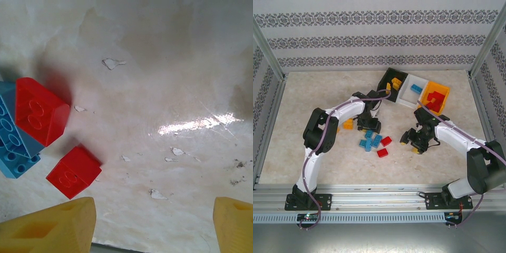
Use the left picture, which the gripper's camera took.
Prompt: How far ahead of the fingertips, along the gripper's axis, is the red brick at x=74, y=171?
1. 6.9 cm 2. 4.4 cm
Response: 1.

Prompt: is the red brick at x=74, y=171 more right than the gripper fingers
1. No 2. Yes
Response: 1.

